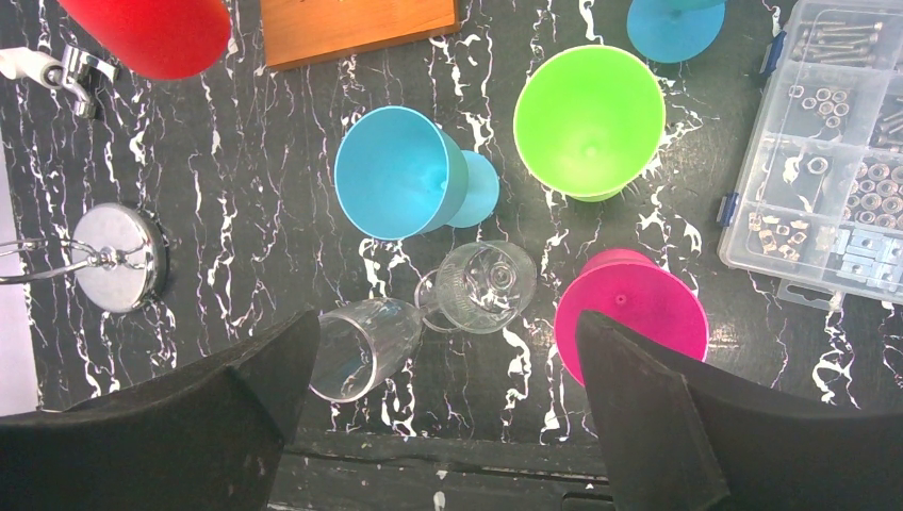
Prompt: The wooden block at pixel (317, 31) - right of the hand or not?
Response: no

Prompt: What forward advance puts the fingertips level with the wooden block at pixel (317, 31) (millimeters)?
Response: 400 millimeters or so.

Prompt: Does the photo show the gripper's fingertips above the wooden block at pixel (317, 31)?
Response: No.

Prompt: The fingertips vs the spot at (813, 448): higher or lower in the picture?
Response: In the picture, the fingertips appear higher than the spot at (813, 448).

